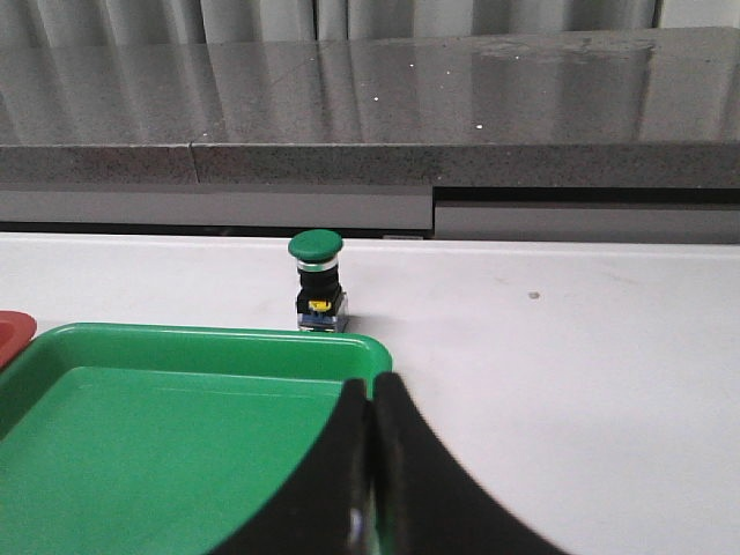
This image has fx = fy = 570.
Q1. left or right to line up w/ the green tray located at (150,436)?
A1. Left

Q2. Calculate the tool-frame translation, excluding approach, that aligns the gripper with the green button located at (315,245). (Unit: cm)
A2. 4.0 centimetres left, 5.3 centimetres down

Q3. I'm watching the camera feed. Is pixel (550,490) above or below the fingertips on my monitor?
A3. Below

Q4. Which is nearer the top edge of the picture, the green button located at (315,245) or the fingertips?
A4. The green button located at (315,245)

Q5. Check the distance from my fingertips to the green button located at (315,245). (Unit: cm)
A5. Roughly 27.7 centimetres

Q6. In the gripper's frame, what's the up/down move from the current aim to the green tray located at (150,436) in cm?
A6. 14.8 centimetres down

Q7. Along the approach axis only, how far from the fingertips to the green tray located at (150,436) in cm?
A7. Roughly 18.9 centimetres

